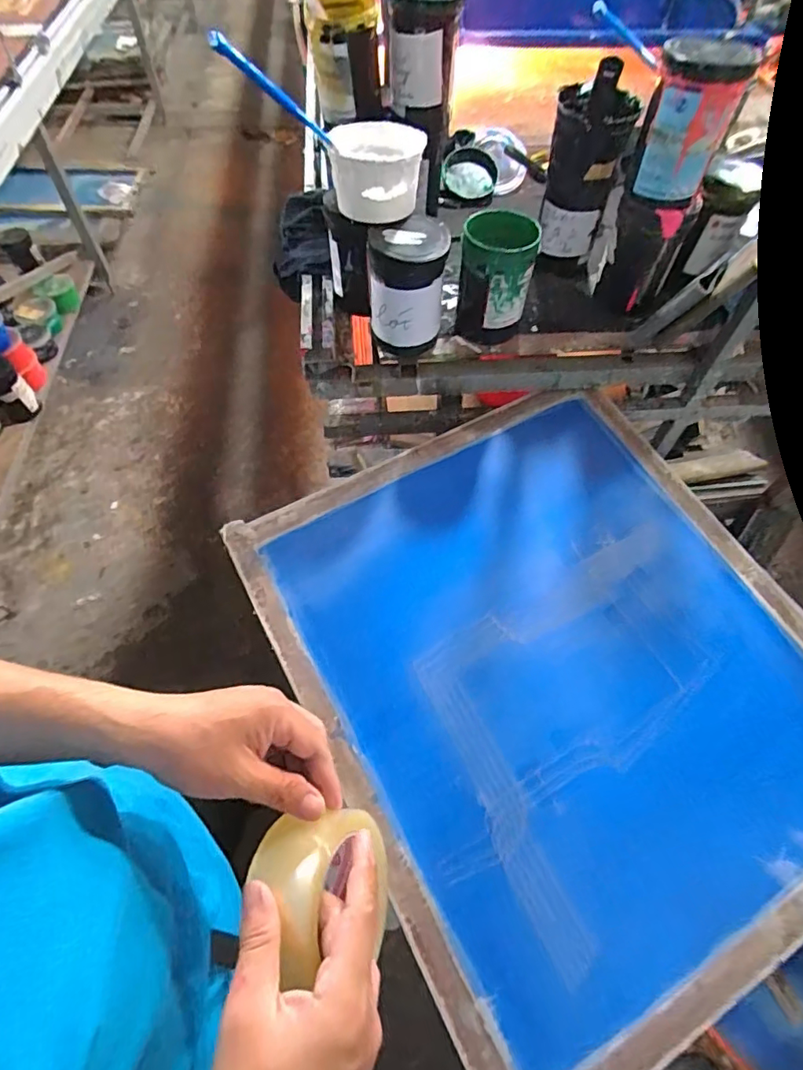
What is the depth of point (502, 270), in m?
0.741
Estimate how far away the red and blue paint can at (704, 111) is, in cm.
69.1
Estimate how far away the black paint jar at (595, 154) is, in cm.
80.3
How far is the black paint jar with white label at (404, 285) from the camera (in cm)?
77.7
